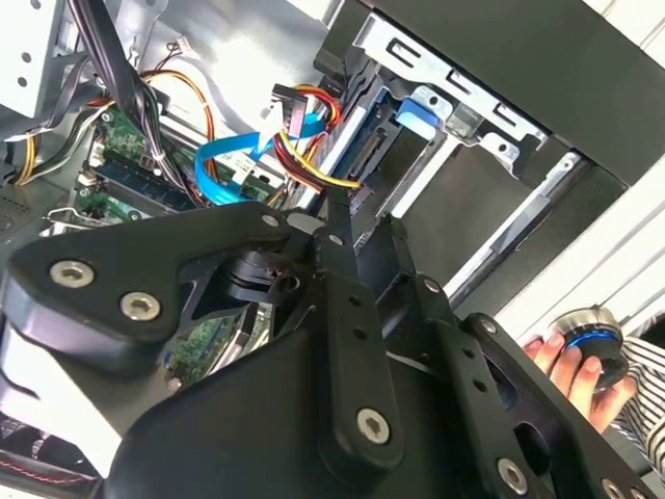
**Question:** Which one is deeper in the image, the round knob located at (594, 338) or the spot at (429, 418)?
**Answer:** Looks like the round knob located at (594, 338).

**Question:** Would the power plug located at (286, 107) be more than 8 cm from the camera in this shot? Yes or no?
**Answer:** Yes.

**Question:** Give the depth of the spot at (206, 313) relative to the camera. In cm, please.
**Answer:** 10.0 cm, roughly.

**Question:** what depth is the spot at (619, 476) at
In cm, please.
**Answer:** 8.0 cm or so.

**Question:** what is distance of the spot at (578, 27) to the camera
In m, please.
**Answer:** Maybe 0.133 m.

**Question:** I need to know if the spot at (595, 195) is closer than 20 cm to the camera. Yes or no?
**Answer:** Yes.

